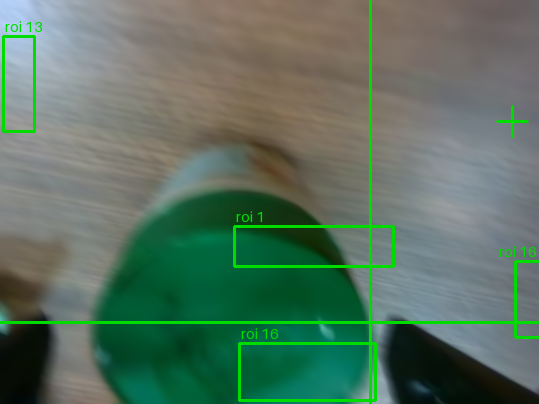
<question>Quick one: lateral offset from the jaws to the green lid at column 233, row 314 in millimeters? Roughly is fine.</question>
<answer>For the green lid at column 233, row 314: 3 mm to the right.</answer>
